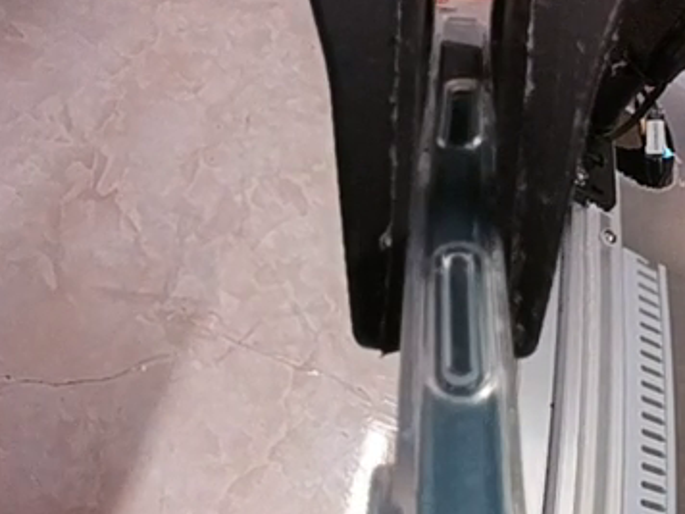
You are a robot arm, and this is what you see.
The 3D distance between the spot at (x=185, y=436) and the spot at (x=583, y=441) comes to 8 in.
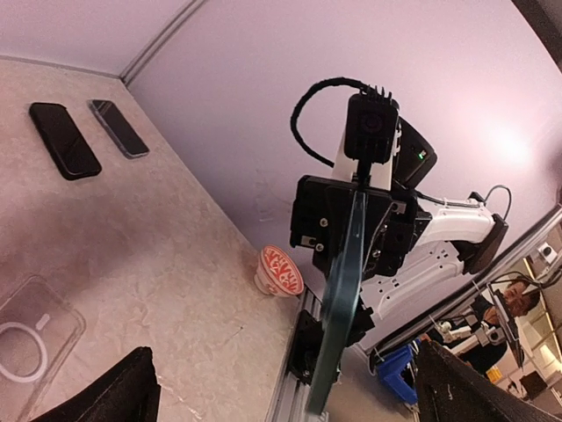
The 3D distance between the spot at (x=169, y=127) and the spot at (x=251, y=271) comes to 17 in.
